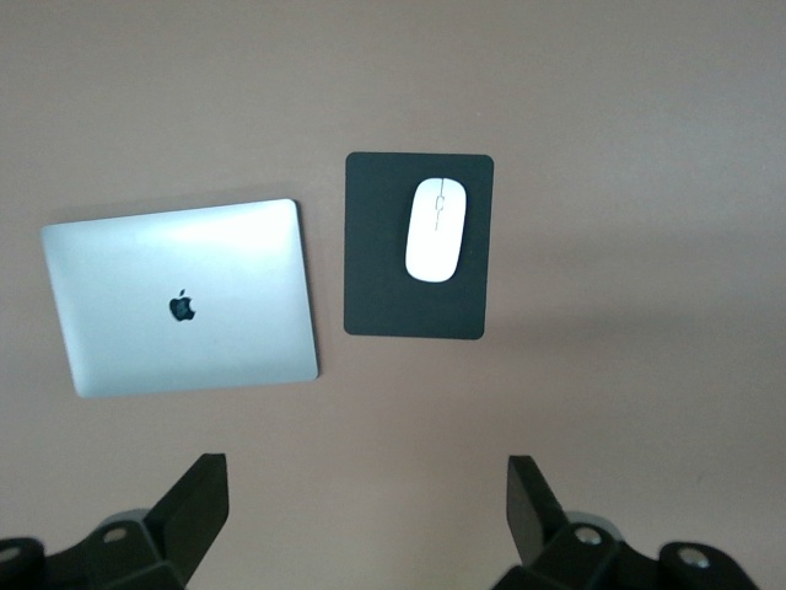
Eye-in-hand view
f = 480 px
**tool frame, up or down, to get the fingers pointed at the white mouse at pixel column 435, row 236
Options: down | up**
up

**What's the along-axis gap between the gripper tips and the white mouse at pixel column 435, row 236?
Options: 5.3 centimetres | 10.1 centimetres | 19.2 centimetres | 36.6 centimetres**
36.6 centimetres

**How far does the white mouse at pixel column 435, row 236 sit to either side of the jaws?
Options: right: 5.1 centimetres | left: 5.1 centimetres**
right: 5.1 centimetres

